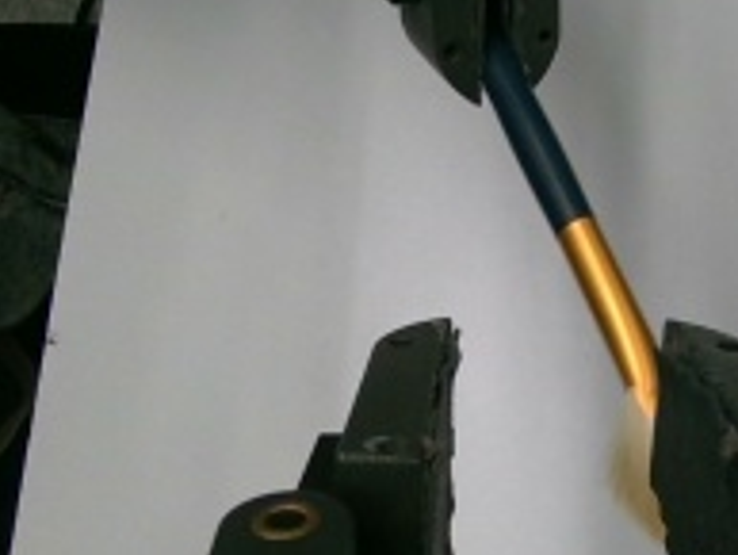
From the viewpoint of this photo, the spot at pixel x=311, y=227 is 9.9 in away.
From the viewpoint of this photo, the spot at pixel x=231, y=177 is 10.2 in away.
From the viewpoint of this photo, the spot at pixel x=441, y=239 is 9.8 in away.
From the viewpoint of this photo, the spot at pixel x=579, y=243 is 5.1 in away.
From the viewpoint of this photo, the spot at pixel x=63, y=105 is 15.3 in away.
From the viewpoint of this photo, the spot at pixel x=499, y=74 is 5.8 in away.
